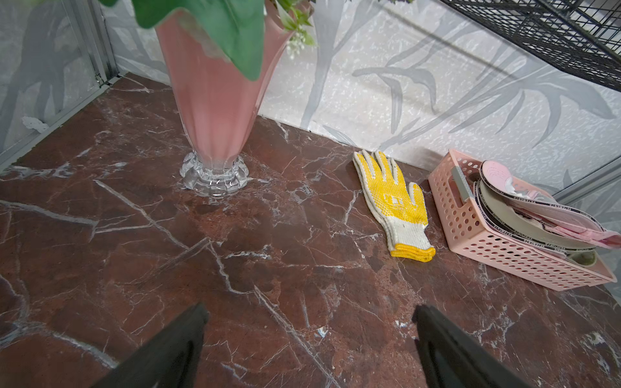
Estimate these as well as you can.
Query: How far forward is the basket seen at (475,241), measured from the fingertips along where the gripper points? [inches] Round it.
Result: approximately 9 inches
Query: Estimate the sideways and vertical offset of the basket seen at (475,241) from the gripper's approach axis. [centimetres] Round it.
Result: right by 28 centimetres, down by 15 centimetres
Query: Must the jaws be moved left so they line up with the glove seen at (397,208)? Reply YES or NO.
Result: NO
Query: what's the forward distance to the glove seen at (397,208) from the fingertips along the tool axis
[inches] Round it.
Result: approximately 11 inches
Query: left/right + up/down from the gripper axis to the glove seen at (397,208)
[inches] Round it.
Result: right by 6 inches, down by 5 inches
